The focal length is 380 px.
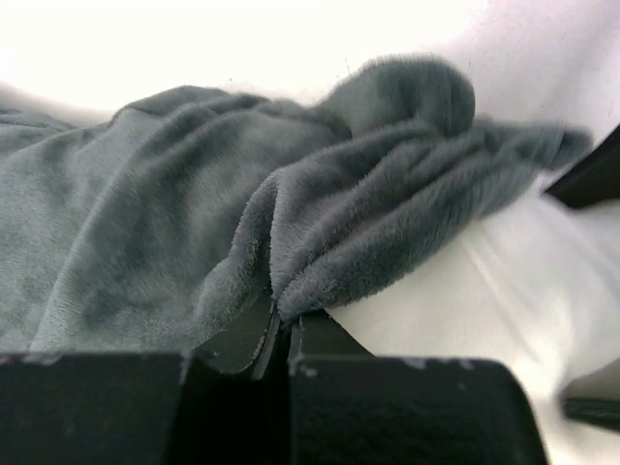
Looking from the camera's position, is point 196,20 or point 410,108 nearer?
point 410,108

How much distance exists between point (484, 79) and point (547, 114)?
5.9 cm

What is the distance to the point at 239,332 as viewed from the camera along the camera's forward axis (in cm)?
8.8

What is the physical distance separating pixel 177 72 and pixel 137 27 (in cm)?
5.1

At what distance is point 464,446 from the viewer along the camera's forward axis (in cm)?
2.9

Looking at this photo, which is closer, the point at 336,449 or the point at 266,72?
the point at 336,449

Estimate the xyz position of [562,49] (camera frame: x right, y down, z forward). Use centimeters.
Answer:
(20.1, -14.7, 29.7)

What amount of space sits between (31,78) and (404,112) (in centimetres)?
34.4

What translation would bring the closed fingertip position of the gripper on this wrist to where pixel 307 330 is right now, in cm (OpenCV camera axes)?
(0.5, 0.5, -6.1)

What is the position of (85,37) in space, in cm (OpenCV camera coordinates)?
(-19.7, -17.7, 33.3)

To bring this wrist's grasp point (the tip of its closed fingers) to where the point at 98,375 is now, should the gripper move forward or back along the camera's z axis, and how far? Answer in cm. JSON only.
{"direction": "back", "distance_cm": 11.7}

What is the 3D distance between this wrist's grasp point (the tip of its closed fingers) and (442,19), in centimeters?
26.9

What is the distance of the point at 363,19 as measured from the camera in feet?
1.008

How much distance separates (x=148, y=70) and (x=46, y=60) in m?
0.099

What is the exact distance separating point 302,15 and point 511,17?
165mm

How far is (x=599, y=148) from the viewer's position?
0.164m

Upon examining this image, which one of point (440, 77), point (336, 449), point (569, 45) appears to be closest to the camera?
point (336, 449)

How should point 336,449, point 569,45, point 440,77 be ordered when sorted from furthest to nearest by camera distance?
1. point 569,45
2. point 440,77
3. point 336,449

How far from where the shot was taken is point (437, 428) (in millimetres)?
30

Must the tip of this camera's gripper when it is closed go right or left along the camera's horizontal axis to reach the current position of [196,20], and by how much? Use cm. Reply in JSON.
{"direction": "left", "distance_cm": 9.0}

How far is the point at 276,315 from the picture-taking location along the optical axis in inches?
3.95

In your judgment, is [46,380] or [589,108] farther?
[589,108]

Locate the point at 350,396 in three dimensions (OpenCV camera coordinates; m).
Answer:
(0.003, 0.013, 0.031)

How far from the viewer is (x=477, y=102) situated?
31.1cm

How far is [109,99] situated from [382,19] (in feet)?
0.812

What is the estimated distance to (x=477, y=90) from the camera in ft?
1.014

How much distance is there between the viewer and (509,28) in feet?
0.977
